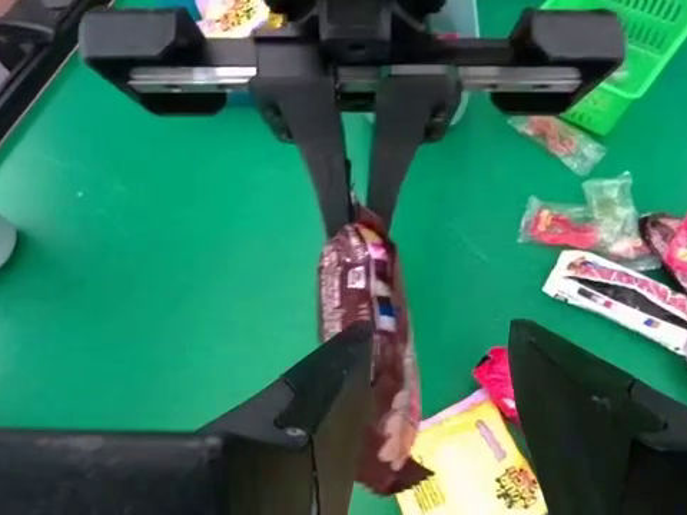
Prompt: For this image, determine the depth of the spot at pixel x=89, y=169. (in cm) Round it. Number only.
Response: 43

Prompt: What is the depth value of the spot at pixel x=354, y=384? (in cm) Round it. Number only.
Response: 8

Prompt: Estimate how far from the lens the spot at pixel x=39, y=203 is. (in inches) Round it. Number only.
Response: 16

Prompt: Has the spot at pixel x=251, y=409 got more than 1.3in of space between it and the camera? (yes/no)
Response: yes

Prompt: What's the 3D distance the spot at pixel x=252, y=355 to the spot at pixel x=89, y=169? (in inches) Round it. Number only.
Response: 10

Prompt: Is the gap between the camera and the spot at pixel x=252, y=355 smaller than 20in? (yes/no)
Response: yes

